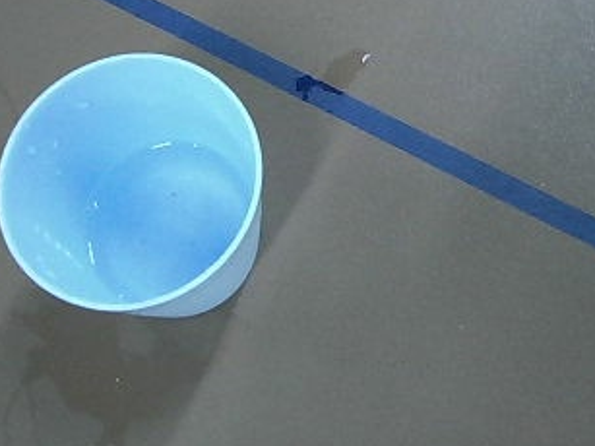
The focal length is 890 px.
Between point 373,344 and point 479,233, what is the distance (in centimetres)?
5.6

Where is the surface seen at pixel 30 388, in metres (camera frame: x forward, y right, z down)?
(0.329, -0.096, 0.059)

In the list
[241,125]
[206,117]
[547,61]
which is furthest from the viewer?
[547,61]

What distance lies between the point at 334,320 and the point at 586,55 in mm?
140

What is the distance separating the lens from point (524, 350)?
318 mm

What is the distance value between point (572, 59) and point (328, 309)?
0.134 meters

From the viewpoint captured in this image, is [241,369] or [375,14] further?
[375,14]

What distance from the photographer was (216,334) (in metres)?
0.329

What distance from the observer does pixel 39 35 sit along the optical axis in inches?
14.20

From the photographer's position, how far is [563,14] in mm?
343

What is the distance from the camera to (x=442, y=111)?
33.9 centimetres

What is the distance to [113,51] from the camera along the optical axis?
1.171 feet

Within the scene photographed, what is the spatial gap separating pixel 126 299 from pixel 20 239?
0.068 metres

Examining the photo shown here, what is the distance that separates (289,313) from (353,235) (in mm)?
37

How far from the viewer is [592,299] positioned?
0.319 metres

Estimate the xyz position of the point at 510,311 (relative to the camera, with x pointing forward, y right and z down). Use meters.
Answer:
(0.321, 0.076, 0.031)

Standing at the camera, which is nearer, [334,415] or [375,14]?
[334,415]

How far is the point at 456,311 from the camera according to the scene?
0.322 metres

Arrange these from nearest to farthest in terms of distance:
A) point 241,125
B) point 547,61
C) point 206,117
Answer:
point 241,125
point 206,117
point 547,61

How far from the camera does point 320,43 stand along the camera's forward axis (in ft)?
1.146

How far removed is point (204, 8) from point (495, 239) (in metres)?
0.147

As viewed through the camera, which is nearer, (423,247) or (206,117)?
(206,117)

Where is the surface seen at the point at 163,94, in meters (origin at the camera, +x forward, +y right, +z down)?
(0.288, -0.043, -0.042)
